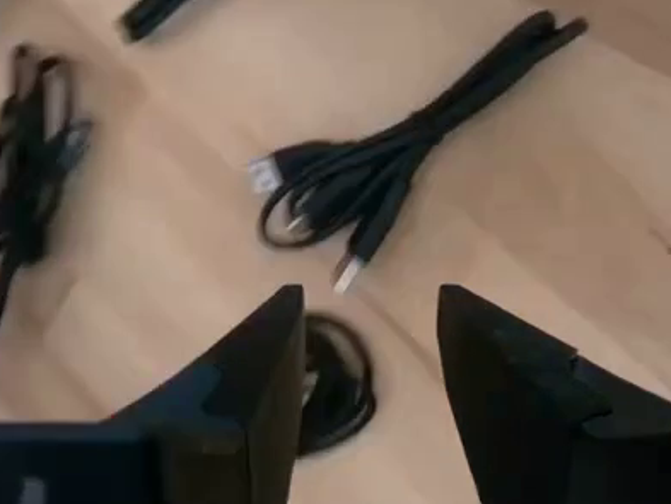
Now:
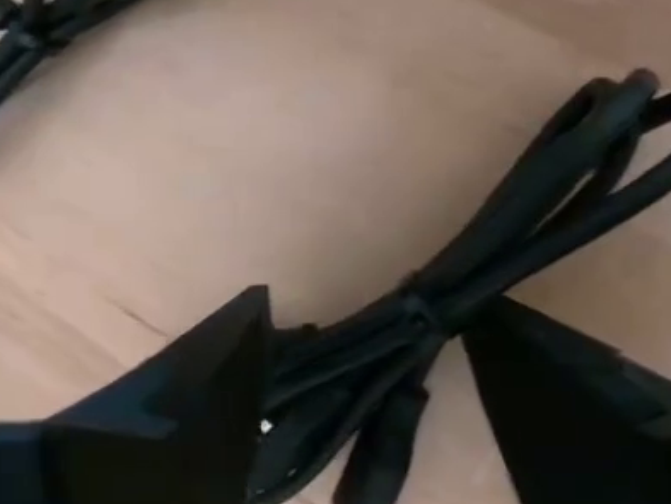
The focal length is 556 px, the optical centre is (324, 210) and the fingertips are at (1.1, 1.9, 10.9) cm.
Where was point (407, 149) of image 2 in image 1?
[423, 47]
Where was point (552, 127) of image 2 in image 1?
[503, 38]
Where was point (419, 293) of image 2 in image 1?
[416, 119]
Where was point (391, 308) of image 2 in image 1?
[400, 128]
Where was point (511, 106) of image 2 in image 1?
[483, 27]
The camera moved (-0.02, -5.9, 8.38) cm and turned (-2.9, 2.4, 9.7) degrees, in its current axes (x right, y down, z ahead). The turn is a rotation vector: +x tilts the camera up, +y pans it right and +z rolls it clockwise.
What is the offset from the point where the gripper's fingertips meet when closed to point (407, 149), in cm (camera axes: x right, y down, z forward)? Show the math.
Same point in image 1: (423, 47)
Lens distortion: small
Without the rotation = (423, 47) rotated by (2.9, -2.4, -9.7) degrees = (369, 4)
Disparity in y = 4 - 149 = -145 px
Pixels from centre = 4 - 210 = -206 px
Depth = (focal length * move down - pixels from centre * move ahead) / disparity = (556 * (-5.9) - (-206) * 8.38) / (-145) = (-3280.4 - (-1726.28)) / (-145) = -1554.12 / (-145) = 10.7 cm
Right of the camera = (x - centre x) * depth / focal length = (407 - 324) * 10.7 / 556 = 1.6 cm
Down from the camera = (y - centre y) * depth / focal length = (149 - 210) * 10.7 / 556 = -1.2 cm
Offset = (right, down, depth) - fingertips = (1.6, -1.2, 10.7) - (1.1, 1.9, 10.9) = (0.5, -3.1, -0.2) cm
Between the fingers? no
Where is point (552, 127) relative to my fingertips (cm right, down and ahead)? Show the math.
Same point in image 1: (503, 38)
Lens distortion: small
Without the rotation = (503, 38) rotated by (2.9, -2.4, -9.7) degrees = (447, -17)
Disparity in y = -17 - 127 = -144 px
Pixels from centre = -17 - 210 = -227 px
Depth = (focal length * move down - pixels from centre * move ahead) / disparity = (556 * (-5.9) - (-227) * 8.38) / (-144) = (-3280.4 - (-1902.26)) / (-144) = -1378.14 / (-144) = 9.6 cm
Right of the camera = (x - centre x) * depth / focal length = (552 - 324) * 9.6 / 556 = 3.9 cm
Down from the camera = (y - centre y) * depth / focal length = (127 - 210) * 9.6 / 556 = -1.4 cm
Offset = (right, down, depth) - fingertips = (3.9, -1.4, 9.6) - (1.1, 1.9, 10.9) = (2.8, -3.3, -1.3) cm
Between the fingers? no
